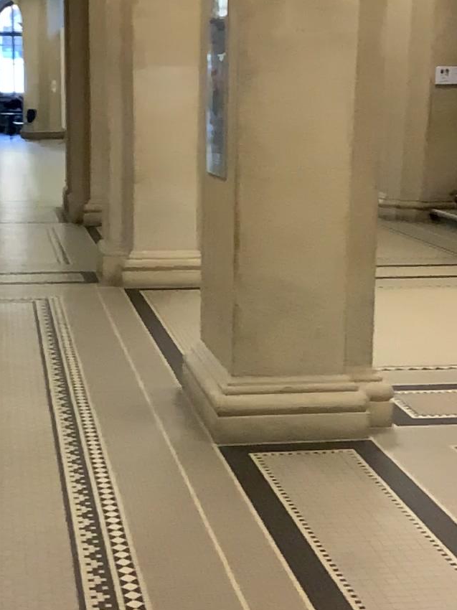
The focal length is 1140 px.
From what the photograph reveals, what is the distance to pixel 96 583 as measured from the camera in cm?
369

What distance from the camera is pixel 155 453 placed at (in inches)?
194

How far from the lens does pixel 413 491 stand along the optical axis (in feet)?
15.0

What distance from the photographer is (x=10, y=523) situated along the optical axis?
13.6 feet

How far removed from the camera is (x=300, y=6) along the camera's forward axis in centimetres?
492

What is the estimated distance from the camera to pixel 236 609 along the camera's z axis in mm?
3548

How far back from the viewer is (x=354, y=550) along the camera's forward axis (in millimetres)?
4023
